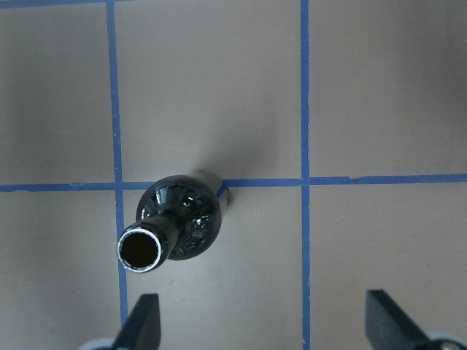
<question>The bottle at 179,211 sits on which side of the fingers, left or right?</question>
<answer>left</answer>
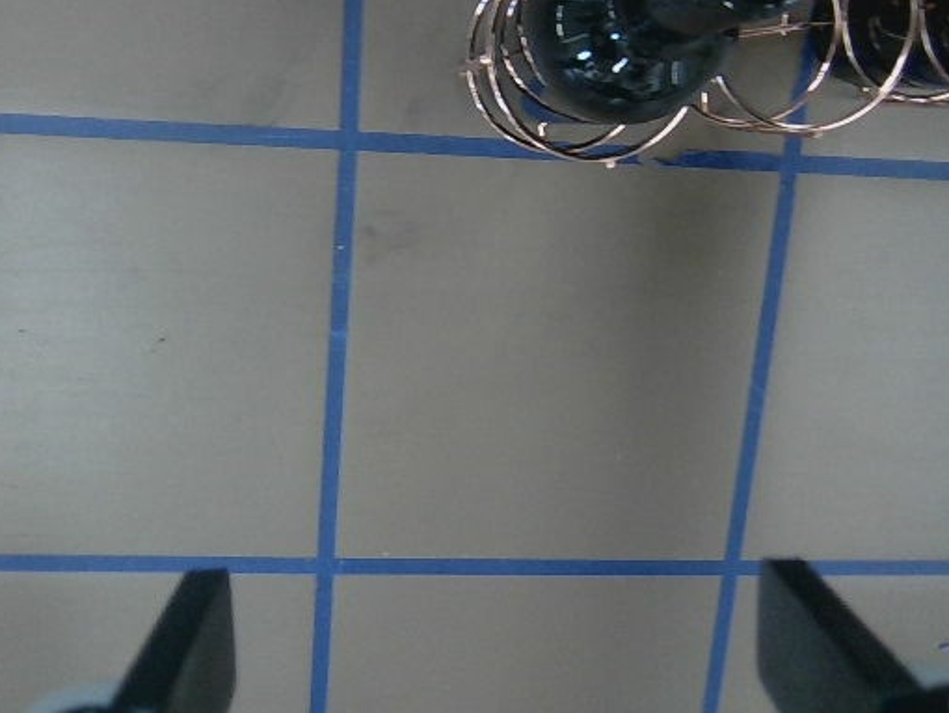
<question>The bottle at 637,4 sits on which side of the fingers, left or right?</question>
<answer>right</answer>
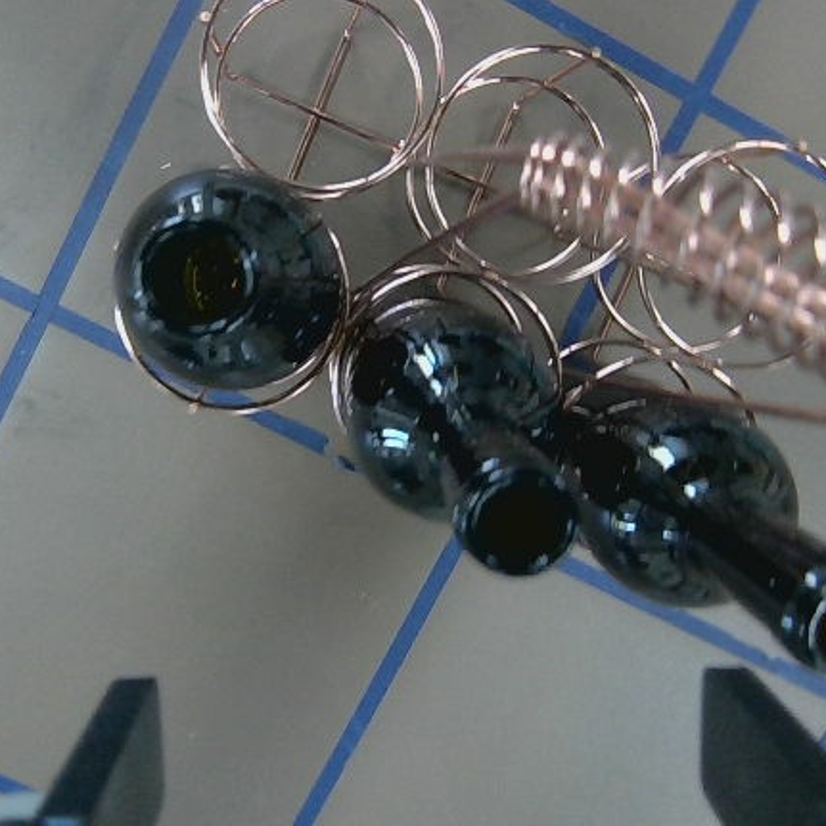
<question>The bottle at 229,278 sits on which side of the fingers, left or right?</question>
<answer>left</answer>
